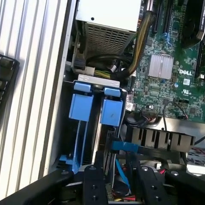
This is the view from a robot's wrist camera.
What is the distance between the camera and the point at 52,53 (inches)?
Approximately 13.0 inches

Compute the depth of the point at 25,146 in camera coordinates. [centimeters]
Approximately 32.9 centimeters

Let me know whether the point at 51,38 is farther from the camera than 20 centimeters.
Yep

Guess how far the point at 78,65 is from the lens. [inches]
Approximately 7.5 inches

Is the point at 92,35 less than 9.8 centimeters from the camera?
Nope

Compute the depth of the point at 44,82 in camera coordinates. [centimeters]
Approximately 32.8 centimeters

